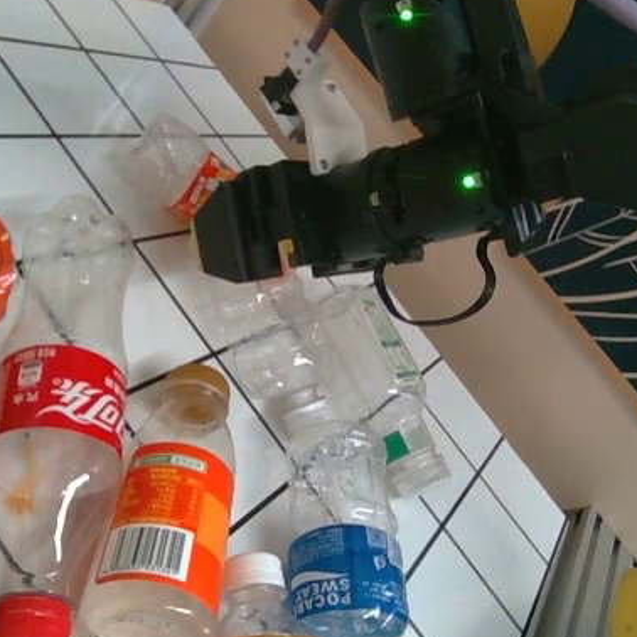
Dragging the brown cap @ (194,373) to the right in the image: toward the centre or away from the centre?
Toward the centre
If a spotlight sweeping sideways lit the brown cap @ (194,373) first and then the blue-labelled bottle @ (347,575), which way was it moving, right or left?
Right
